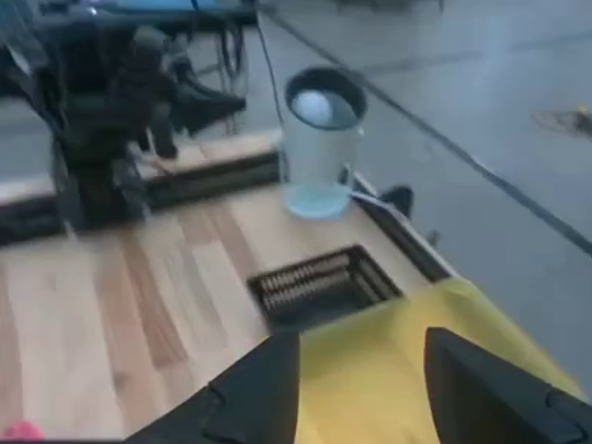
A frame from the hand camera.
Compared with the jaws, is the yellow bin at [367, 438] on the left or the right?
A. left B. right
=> B. right
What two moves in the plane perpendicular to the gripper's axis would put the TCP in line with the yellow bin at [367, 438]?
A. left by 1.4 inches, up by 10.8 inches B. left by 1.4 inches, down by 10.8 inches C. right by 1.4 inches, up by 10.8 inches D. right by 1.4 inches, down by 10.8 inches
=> D. right by 1.4 inches, down by 10.8 inches
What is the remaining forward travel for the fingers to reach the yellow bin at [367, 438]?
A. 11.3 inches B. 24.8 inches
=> A. 11.3 inches
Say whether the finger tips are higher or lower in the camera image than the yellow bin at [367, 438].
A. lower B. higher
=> B. higher
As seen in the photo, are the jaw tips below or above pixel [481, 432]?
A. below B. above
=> B. above
